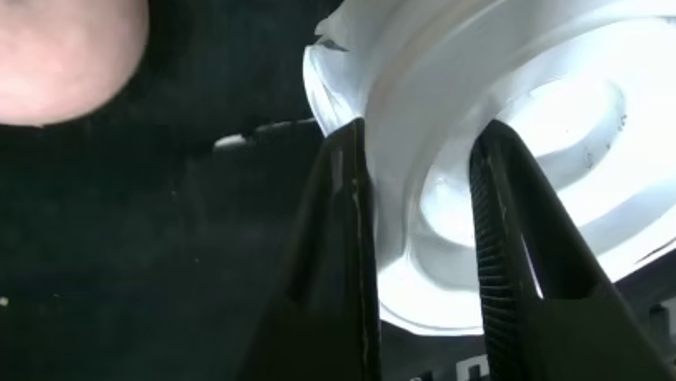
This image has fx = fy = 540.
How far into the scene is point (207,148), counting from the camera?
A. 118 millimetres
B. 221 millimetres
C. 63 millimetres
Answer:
B
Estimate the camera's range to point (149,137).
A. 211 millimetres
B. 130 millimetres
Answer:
A
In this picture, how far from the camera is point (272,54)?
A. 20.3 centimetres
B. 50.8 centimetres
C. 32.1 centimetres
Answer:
A
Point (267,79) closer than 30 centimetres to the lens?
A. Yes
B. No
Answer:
A
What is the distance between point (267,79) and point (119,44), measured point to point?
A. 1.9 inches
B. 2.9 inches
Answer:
B
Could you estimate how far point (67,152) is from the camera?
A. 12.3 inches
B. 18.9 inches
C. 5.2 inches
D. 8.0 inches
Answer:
D
